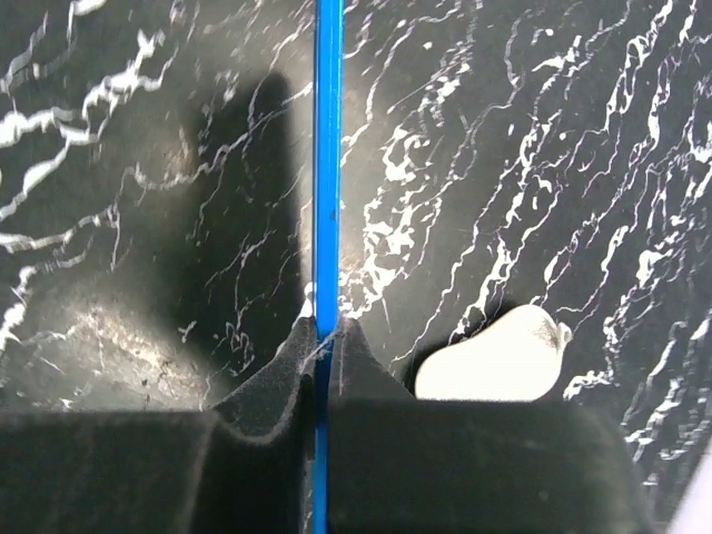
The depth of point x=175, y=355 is 13.0 inches.
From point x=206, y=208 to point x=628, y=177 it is 15.9 inches.
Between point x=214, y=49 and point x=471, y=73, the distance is 8.0 inches.
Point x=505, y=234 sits 16.8 inches from the camera.
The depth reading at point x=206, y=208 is 12.9 inches.
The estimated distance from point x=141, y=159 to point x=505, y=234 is 11.7 inches.
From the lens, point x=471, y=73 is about 15.6 inches away.
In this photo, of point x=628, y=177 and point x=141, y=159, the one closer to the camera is point x=141, y=159.
